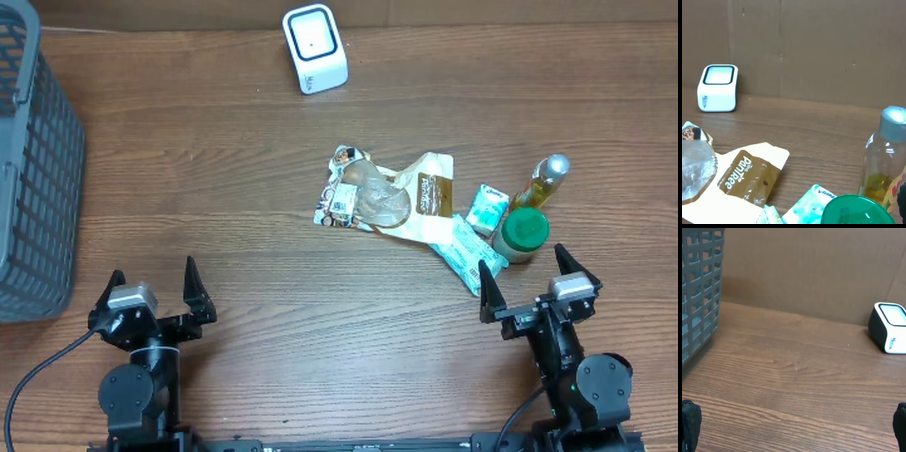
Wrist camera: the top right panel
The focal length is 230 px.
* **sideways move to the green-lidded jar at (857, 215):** 59mm to the right
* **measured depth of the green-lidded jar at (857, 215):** 202mm
